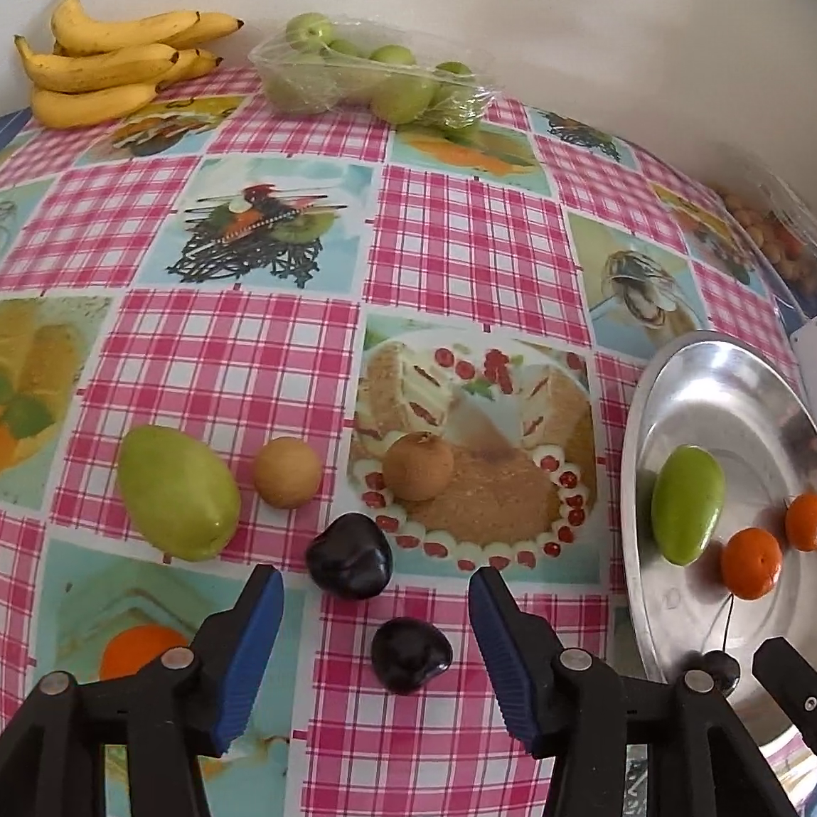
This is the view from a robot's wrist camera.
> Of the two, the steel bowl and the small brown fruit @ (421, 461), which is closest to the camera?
the small brown fruit
